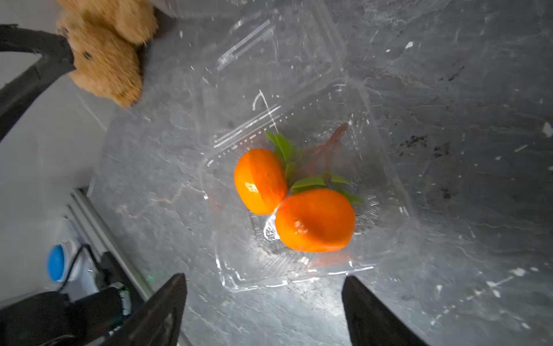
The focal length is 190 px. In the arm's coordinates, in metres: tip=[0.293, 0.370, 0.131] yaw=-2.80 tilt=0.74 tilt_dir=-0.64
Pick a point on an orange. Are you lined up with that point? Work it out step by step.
Orange: pixel (315, 214)
Where the gripper would land, going straight down: (319, 240)
Error right in the picture ≈ 0.014 m (as if seen from straight overhead; perspective puts the point's pixel left of the landing spot)
Error up in the picture ≈ 0.029 m
Picture right, in the arm's axes = (cos(yaw), sin(yaw)) = (cos(-2.80), sin(-2.80)) = (-0.942, -0.335)
Picture up, in the arm's axes = (-sin(yaw), cos(yaw)) = (0.335, -0.942)
Move = error right × picture right + error up × picture up = 0.014 × (-0.942, -0.335) + 0.029 × (0.335, -0.942) = (-0.003, -0.032) m
Target = tip + move = (0.293, 0.370) + (-0.003, -0.032) = (0.290, 0.338) m
Distance to move = √((-0.003)² + (-0.032)²) = 0.032 m
Lined up (within 0.02 m)? 0.032 ≥ 0.02, so no
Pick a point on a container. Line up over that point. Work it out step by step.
Container: pixel (275, 84)
Where the gripper would land, going straight down: (319, 240)
Error right in the picture ≈ -0.044 m
Error up in the picture ≈ 0.165 m
Picture right, in the arm's axes = (cos(yaw), sin(yaw)) = (cos(-2.80), sin(-2.80)) = (-0.942, -0.335)
Picture up, in the arm's axes = (-sin(yaw), cos(yaw)) = (0.335, -0.942)
Move = error right × picture right + error up × picture up = -0.044 × (-0.942, -0.335) + 0.165 × (0.335, -0.942) = (0.097, -0.141) m
Target = tip + move = (0.293, 0.370) + (0.097, -0.141) = (0.390, 0.229) m
Distance to move = √(0.097² + (-0.141)²) = 0.171 m
Already lined up (within 0.02 m)? 0.171 ≥ 0.02, so no
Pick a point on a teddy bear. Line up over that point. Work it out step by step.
Teddy bear: pixel (106, 28)
Where the gripper would land, going straight down: (319, 240)
Error right in the picture ≈ -0.313 m
Error up in the picture ≈ 0.294 m
Picture right, in the arm's axes = (cos(yaw), sin(yaw)) = (cos(-2.80), sin(-2.80)) = (-0.942, -0.335)
Picture up, in the arm's axes = (-sin(yaw), cos(yaw)) = (0.335, -0.942)
Move = error right × picture right + error up × picture up = -0.313 × (-0.942, -0.335) + 0.294 × (0.335, -0.942) = (0.393, -0.172) m
Target = tip + move = (0.293, 0.370) + (0.393, -0.172) = (0.686, 0.198) m
Distance to move = √(0.393² + (-0.172)²) = 0.429 m
Already lined up (within 0.02 m)? 0.429 ≥ 0.02, so no
